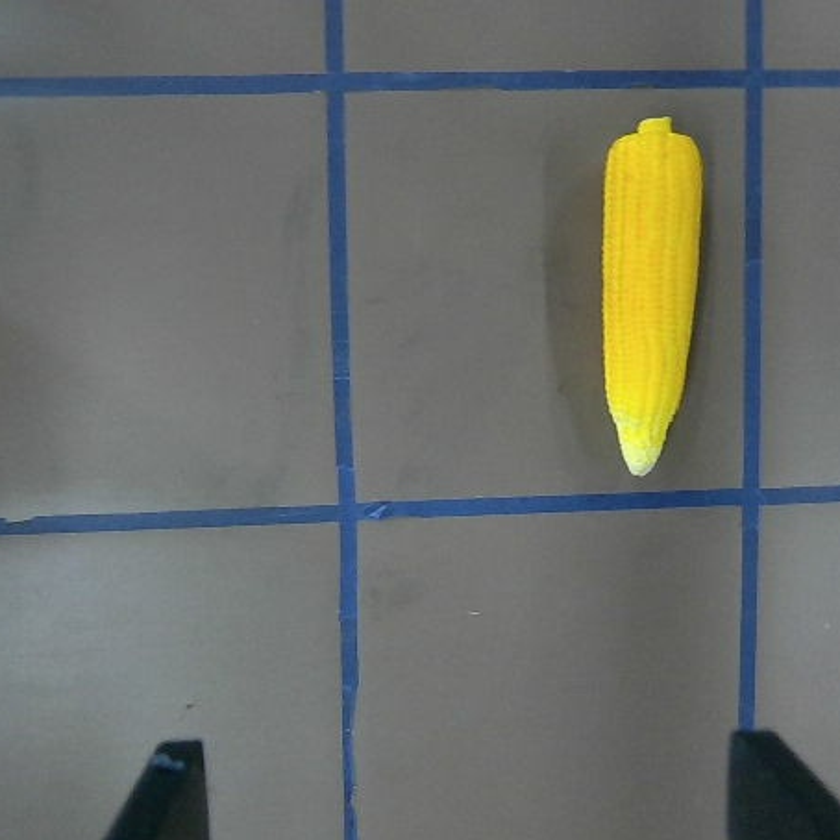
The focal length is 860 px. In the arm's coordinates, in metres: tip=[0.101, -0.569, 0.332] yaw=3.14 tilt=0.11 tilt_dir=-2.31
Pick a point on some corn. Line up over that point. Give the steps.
Corn: pixel (655, 165)
Where the gripper would land: (384, 534)
Gap right in the image ≈ 0.142 m
Gap up in the image ≈ 0.191 m
Image right, in the arm's axes = (cos(yaw), sin(yaw)) = (cos(3.14), sin(3.14)) = (-1.000, 0.002)
Image up, in the arm's axes = (-sin(yaw), cos(yaw)) = (-0.002, -1.000)
Move = gap right × image right + gap up × image up = 0.142 × (-1.000, 0.002) + 0.191 × (-0.002, -1.000) = (-0.142, -0.191) m
Goal = tip + move = (0.101, -0.569) + (-0.142, -0.191) = (-0.041, -0.760) m
Length of the move = √((-0.142)² + (-0.191)²) = 0.238 m
Lined up already (within 0.02 m)? 0.238 ≥ 0.02, so no
